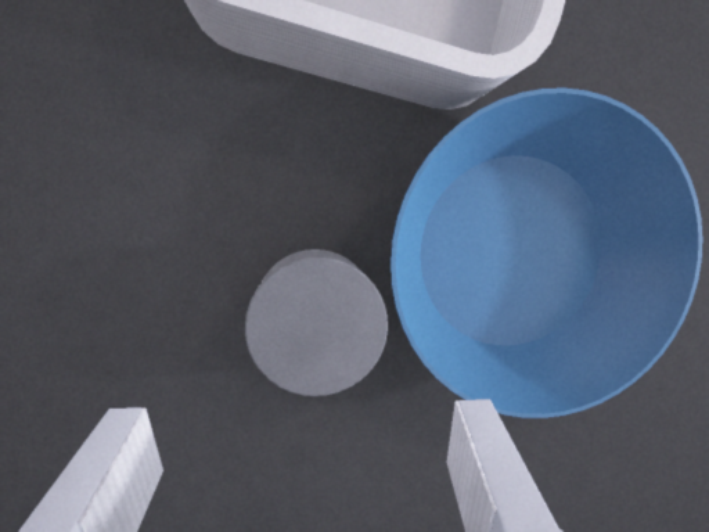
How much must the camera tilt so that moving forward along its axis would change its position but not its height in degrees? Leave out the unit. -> 80
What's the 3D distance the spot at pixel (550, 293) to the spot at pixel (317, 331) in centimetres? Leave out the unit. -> 10.9
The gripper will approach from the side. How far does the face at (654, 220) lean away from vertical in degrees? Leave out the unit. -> 30
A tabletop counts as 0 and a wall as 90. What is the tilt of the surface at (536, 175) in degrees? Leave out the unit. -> 0
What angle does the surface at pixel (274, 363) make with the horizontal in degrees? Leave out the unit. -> 0
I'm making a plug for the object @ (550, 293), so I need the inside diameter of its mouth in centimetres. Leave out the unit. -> 11.8
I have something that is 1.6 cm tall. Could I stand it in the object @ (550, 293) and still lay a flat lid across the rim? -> Yes.
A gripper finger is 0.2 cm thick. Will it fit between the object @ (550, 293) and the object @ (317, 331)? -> Yes.
